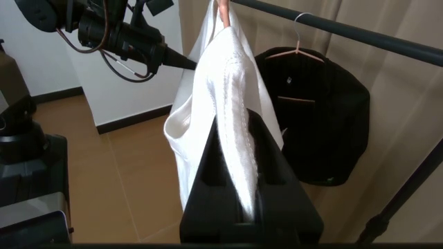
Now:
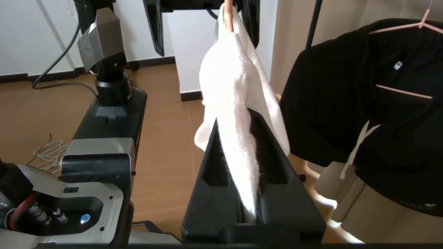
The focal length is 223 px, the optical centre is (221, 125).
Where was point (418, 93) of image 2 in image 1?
[306, 99]
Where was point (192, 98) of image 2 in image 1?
[111, 129]
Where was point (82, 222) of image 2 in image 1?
out of view
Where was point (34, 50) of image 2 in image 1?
out of view
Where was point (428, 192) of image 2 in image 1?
[328, 170]
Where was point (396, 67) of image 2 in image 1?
[288, 81]
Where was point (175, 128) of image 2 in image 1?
[97, 166]
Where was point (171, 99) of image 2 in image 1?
[85, 134]
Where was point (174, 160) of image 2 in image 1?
[104, 201]
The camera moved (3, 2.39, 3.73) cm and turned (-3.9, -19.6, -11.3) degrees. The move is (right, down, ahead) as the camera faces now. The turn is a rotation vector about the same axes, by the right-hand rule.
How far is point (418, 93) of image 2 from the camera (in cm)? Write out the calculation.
Match in image 1: (306, 99)
Lens distortion: small
Corrected for the turn = (306, 99) rotated by (3.9, 19.6, 11.3) degrees = (419, 106)
Disparity in y = 106 - 93 = 13 px
Pixels from centre = 106 - 125 = -19 px
Depth = (focal length * move down - pixels from centre * move ahead) / disparity = (223 * 2.39 - (-19) * 3.73) / 13 = (532.97 - (-70.87)) / 13 = 603.84 / 13 = 46.4 cm
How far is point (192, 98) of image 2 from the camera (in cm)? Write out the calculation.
Match in image 1: (111, 129)
Lens distortion: small
Corrected for the turn = (111, 129) rotated by (3.9, 19.6, 11.3) degrees = (197, 102)
Disparity in x = 197 - 192 = 5 px, too small to triangulate
Depth by eye ≈ 202.0 cm
